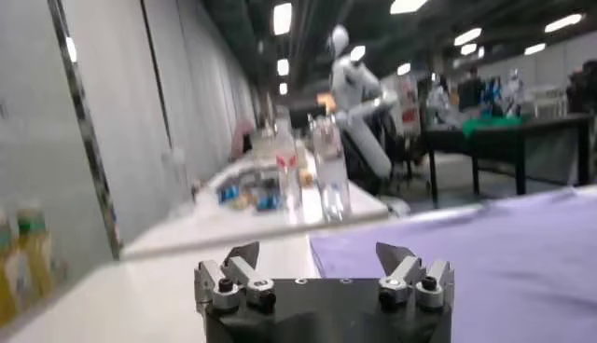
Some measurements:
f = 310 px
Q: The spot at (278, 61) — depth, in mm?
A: 4250 millimetres
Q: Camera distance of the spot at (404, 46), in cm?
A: 417.8 centimetres
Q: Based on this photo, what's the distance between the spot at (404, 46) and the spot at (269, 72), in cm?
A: 189.9 centimetres
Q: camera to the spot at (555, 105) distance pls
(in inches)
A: 85.2 inches
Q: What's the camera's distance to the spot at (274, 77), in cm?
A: 431.1 centimetres
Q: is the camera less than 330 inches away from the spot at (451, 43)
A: yes
